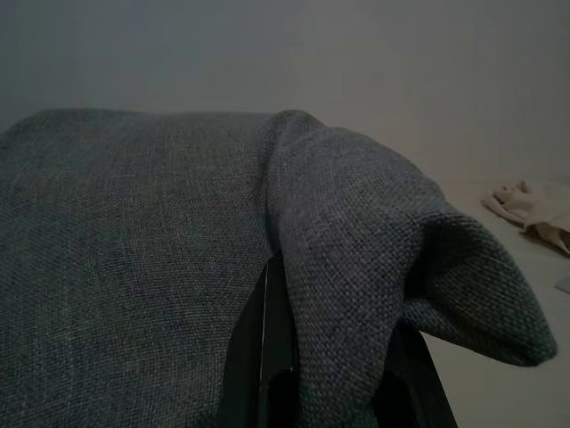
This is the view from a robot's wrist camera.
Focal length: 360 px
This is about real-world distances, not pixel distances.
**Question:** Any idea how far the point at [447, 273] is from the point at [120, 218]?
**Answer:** Close to 0.094 m.

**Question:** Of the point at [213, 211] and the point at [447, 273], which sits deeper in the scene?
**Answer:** Probably the point at [213, 211].

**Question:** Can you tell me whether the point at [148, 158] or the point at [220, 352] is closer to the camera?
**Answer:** Looks like the point at [220, 352].

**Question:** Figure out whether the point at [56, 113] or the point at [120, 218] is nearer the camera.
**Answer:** That would be the point at [120, 218].

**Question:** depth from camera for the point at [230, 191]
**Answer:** Roughly 0.122 m.

